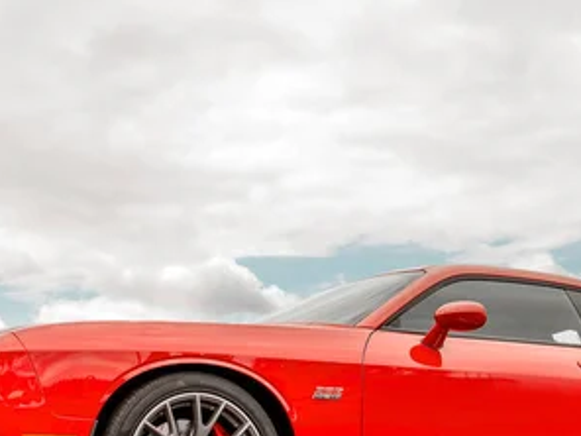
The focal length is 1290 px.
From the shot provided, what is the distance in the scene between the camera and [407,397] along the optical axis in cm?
586

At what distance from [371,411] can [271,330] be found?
58 centimetres

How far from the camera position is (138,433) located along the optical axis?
17.5ft

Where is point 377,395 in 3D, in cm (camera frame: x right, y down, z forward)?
(39, 80, 578)

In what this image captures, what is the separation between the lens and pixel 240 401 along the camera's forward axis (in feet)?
18.0

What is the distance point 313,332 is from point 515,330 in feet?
4.05

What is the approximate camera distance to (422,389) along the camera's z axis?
232 inches

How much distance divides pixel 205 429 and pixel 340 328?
889 millimetres

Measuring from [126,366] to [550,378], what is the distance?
2129 mm

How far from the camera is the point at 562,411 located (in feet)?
20.4

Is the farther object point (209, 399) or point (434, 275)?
point (434, 275)

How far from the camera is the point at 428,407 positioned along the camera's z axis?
590cm

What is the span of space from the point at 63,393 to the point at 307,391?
1045mm

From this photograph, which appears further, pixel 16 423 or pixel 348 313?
pixel 348 313

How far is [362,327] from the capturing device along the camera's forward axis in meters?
6.03

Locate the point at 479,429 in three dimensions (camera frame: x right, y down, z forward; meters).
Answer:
(0.89, 0.99, 6.01)

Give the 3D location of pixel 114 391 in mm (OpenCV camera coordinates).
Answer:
(-728, 722, 5402)

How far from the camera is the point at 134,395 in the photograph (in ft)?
17.6

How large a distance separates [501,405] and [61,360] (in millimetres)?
2081

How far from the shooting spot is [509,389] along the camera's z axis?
6097 mm
